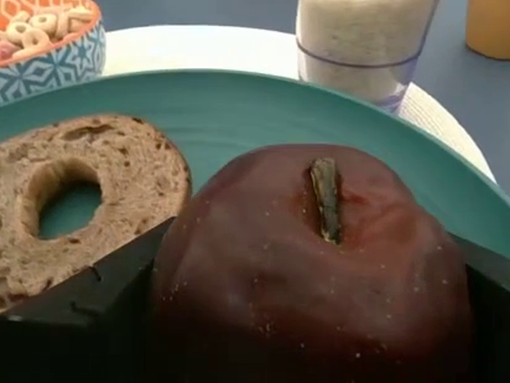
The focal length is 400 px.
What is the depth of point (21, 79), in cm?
18.6
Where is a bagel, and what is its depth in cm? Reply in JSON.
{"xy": [25, 207], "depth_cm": 14.8}
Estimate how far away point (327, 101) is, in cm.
18.1
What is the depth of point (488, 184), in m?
0.132
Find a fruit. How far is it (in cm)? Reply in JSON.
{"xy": [312, 262], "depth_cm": 6.4}
